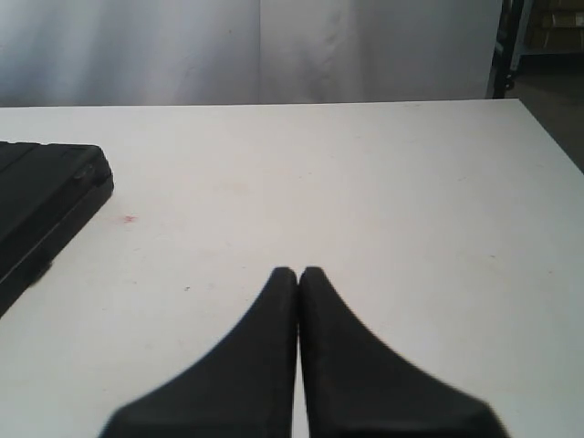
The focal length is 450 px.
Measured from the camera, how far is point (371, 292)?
36.1 cm

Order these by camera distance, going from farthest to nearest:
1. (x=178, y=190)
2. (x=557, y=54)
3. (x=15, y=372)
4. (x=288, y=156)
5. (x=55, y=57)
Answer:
(x=557, y=54), (x=55, y=57), (x=288, y=156), (x=178, y=190), (x=15, y=372)

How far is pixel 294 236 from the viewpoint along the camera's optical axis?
422 mm

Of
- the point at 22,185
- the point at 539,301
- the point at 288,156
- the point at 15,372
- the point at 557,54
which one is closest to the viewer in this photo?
the point at 15,372

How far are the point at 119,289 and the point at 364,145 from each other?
13.21 inches

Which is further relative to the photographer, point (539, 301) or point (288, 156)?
point (288, 156)

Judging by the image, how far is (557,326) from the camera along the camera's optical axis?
0.328m

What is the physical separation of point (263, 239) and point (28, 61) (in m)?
0.654

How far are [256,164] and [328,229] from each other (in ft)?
0.490

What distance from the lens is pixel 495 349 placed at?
12.35 inches

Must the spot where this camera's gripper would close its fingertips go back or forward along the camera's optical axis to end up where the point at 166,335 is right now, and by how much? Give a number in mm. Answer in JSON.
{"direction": "forward", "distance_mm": 212}

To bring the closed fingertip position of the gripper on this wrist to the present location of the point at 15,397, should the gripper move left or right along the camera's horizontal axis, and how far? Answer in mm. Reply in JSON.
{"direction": "left", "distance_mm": 180}

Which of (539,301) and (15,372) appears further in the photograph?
(539,301)

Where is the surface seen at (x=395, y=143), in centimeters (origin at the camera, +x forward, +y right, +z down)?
(56.8, 13.2, -7.1)

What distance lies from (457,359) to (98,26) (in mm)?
768

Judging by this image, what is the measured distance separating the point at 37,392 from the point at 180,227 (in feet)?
0.599

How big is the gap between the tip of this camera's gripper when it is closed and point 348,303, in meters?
0.241

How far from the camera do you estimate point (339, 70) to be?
0.818 meters

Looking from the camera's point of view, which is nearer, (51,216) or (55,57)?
(51,216)

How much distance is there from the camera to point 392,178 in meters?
0.500

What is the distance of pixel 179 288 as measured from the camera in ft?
1.216

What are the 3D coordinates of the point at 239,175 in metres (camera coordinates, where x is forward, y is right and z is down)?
(0.516, -0.059, -0.028)

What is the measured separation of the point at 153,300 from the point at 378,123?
1.283ft

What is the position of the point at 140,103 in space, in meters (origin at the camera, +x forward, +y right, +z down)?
(0.854, -0.283, -0.182)

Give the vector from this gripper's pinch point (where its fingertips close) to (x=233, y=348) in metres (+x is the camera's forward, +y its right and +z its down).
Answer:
(-0.043, -0.011, -0.008)

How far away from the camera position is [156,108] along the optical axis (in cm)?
68.7

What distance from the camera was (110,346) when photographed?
1.068 feet
